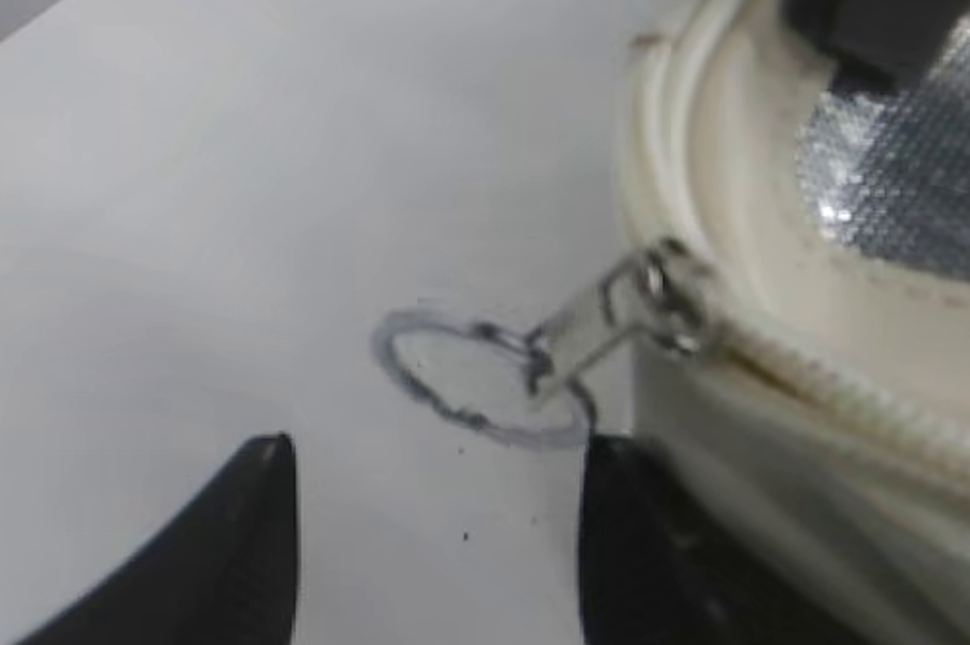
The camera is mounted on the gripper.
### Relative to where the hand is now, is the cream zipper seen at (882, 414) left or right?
right

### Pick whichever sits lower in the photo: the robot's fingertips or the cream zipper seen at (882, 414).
the robot's fingertips

